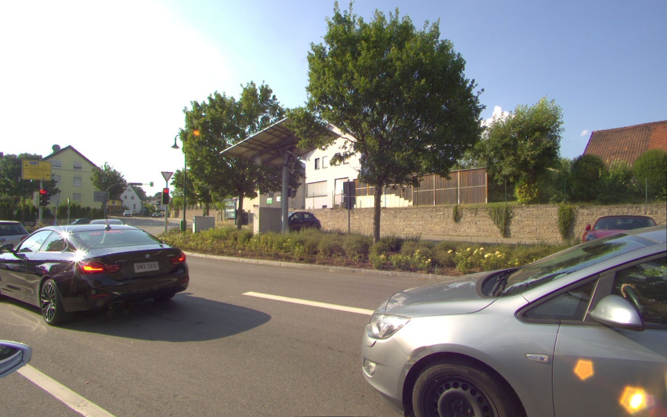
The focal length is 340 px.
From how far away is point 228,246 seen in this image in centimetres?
1442

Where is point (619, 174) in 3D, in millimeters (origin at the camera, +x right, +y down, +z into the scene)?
(14982, -2033, 17869)

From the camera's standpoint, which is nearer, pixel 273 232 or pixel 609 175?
pixel 273 232

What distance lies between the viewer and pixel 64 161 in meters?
58.7

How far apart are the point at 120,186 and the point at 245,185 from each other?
150 feet

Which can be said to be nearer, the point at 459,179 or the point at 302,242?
the point at 302,242

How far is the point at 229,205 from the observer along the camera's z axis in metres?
50.5

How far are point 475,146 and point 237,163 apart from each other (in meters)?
14.3

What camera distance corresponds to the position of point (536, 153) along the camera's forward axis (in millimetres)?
18385

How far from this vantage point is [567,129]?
813 inches

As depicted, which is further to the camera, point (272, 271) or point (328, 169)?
point (328, 169)

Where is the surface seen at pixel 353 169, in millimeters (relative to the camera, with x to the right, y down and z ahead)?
(2130, -4891, 38070)

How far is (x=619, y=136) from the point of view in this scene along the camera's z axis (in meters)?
35.0

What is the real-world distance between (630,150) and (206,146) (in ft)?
123

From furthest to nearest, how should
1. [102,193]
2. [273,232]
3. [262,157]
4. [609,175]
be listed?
1. [102,193]
2. [609,175]
3. [262,157]
4. [273,232]

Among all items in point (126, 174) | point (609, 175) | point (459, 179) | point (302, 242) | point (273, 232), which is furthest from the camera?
point (126, 174)

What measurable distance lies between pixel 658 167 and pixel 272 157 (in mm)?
18913

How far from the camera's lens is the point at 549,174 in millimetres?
24435

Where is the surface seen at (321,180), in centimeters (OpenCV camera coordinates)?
(-151, -409, 4219)

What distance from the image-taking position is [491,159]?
896 inches

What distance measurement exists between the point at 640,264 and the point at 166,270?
5.57 metres

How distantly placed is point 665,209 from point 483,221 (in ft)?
27.8

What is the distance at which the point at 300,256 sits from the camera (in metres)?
10.6
